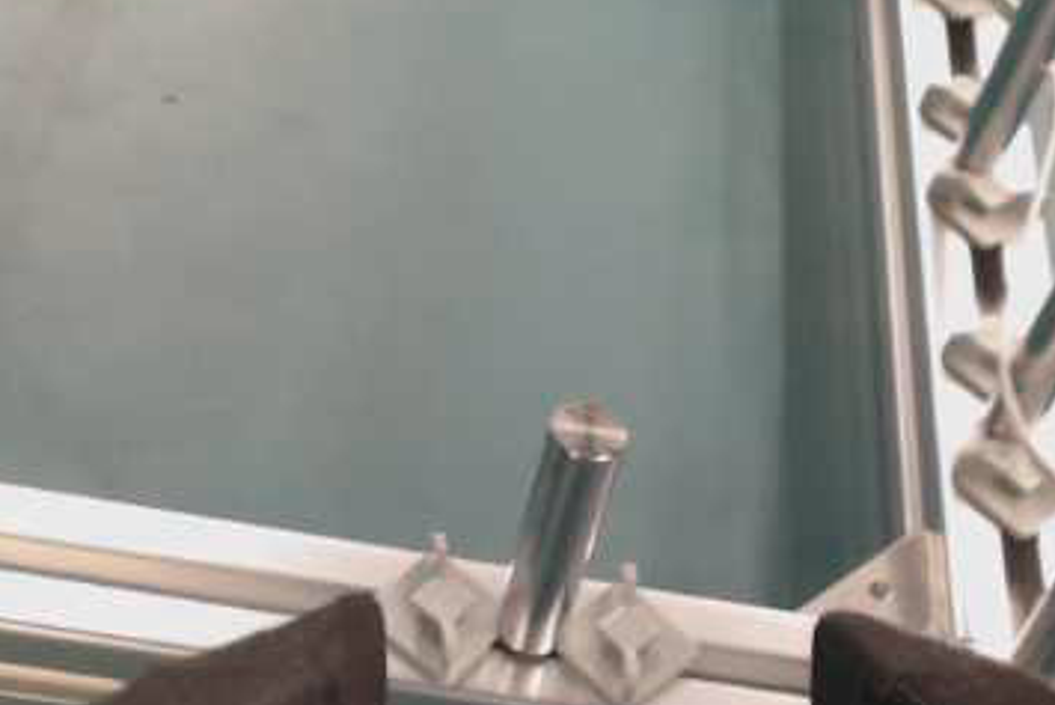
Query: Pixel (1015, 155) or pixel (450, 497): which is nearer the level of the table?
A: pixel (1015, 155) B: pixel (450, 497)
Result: B
